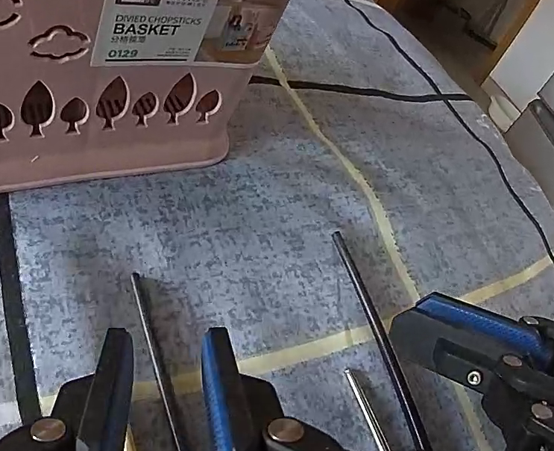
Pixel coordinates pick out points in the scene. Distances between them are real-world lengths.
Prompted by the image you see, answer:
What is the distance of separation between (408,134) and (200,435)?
23.2cm

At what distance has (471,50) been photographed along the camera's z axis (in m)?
3.068

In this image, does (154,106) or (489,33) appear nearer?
(154,106)

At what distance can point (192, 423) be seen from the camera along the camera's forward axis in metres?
0.134

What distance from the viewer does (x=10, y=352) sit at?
12.0 cm

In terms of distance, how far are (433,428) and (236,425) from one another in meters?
0.125

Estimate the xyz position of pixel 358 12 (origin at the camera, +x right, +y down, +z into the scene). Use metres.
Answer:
(0.087, -0.202, 0.408)

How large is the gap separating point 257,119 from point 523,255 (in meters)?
0.195

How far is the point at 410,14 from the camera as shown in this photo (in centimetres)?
283.3

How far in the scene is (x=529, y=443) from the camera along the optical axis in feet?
0.327

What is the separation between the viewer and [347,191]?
23.0cm

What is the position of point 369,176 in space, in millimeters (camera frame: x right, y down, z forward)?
(51, -26, 245)

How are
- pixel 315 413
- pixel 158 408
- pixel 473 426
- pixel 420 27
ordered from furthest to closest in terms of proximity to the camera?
pixel 420 27 → pixel 473 426 → pixel 315 413 → pixel 158 408

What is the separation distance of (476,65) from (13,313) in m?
3.342

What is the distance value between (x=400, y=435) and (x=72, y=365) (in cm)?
12.5

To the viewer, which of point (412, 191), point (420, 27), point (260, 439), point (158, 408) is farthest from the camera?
point (420, 27)

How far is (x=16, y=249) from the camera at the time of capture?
0.140 m

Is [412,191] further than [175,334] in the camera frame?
Yes

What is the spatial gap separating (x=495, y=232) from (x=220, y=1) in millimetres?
224

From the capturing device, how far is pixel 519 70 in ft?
7.834

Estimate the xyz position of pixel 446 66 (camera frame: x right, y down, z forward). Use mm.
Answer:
(1070, -938, 2549)

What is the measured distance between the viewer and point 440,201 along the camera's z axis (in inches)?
10.25
